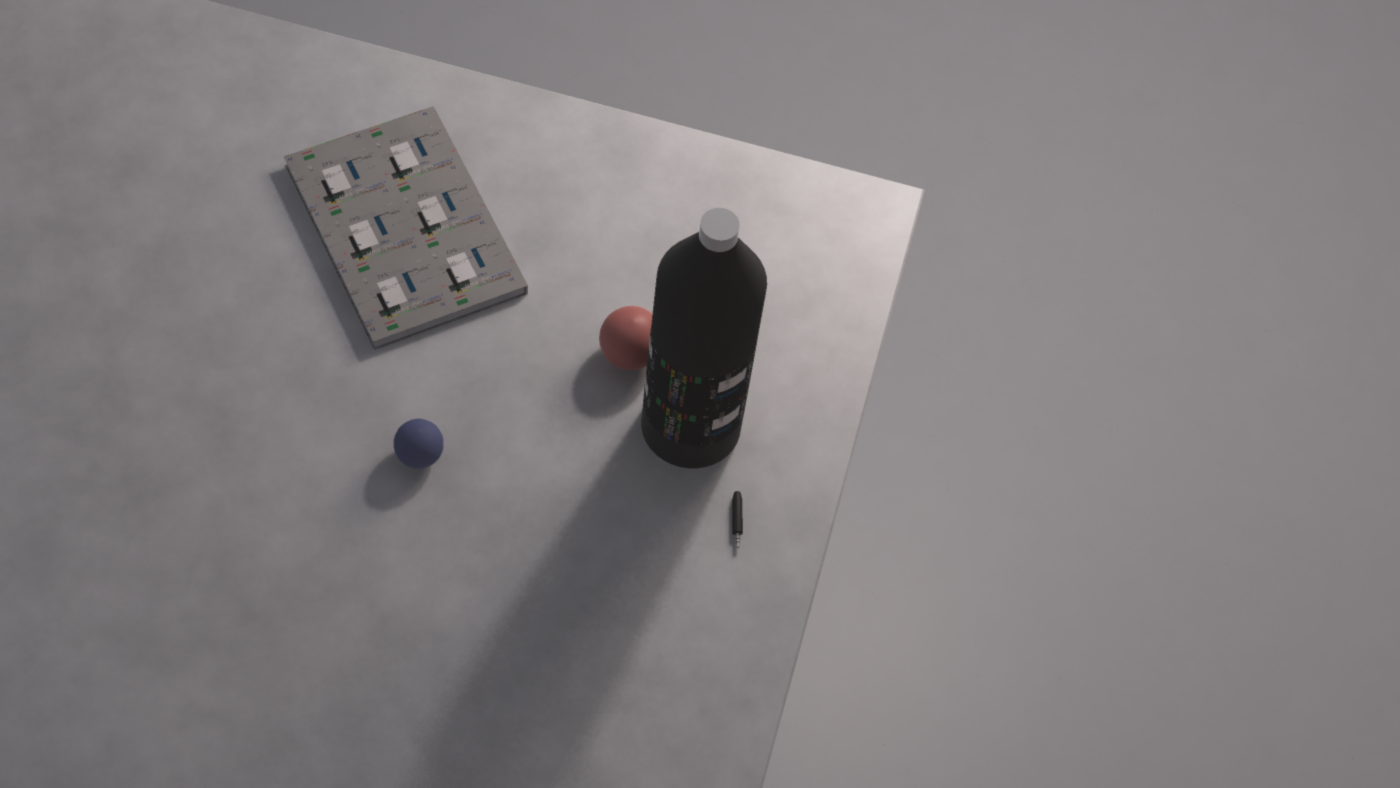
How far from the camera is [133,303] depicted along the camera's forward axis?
2077mm

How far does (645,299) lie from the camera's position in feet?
6.95

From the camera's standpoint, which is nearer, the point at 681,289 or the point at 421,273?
the point at 681,289

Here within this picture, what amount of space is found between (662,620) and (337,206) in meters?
0.49

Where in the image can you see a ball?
(418, 443)

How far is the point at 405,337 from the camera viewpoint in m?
2.08

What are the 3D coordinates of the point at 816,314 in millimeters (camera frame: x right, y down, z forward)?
(105, -72, 2125)

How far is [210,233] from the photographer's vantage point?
6.956 feet

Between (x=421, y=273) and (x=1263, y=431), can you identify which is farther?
(x=1263, y=431)

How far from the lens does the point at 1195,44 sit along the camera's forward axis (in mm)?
3254

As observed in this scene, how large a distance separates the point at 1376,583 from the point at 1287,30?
853mm

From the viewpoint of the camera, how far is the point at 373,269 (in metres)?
2.10

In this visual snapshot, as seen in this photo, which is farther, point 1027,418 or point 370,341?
point 1027,418

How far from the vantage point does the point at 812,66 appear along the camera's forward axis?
3184 mm

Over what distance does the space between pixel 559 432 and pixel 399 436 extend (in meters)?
0.14

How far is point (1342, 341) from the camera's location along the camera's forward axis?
119.03 inches

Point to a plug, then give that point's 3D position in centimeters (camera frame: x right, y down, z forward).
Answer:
(737, 517), at (3.2, 10.5, 200.5)

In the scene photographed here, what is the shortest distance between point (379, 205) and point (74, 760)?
1.877 feet

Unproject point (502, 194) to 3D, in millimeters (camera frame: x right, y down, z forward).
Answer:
(-182, -184, 2165)
